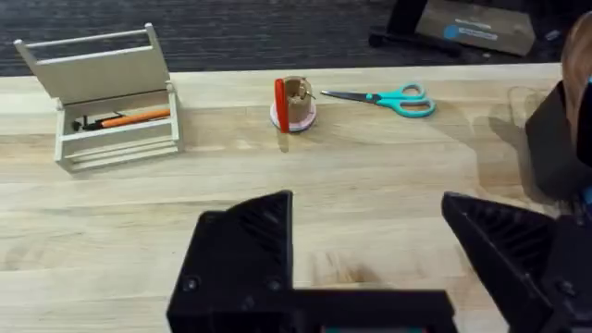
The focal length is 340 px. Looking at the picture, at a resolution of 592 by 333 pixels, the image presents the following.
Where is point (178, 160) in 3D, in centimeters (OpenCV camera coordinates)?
(-19.1, -1.6, 55.9)

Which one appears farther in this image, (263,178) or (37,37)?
(37,37)

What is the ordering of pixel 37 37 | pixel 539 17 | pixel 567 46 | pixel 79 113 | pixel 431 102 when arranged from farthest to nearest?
pixel 539 17
pixel 37 37
pixel 431 102
pixel 79 113
pixel 567 46

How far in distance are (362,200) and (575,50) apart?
33.5 cm

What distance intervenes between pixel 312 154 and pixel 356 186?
0.092 meters

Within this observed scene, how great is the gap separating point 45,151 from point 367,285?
0.558 metres

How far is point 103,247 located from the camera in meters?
0.489

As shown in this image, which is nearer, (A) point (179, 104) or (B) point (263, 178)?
(B) point (263, 178)

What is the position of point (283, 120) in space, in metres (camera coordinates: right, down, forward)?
(-0.014, -0.072, 0.491)

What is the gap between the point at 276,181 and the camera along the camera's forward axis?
1.792ft

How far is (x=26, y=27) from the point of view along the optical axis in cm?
191.9

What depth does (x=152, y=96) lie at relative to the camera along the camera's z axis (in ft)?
1.908

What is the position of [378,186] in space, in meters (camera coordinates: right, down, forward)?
(0.139, 0.027, 0.549)

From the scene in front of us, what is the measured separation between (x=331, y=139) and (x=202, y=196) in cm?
23.8

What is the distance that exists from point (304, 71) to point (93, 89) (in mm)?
369

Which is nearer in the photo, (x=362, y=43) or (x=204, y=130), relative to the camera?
(x=204, y=130)

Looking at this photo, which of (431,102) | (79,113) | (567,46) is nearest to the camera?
(567,46)

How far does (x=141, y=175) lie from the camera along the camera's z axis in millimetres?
545

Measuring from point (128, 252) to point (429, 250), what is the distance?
0.442 metres

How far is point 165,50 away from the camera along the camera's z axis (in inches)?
74.26

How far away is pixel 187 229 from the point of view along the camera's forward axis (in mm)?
505

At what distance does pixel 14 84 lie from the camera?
2.043ft

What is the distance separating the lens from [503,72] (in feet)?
2.220
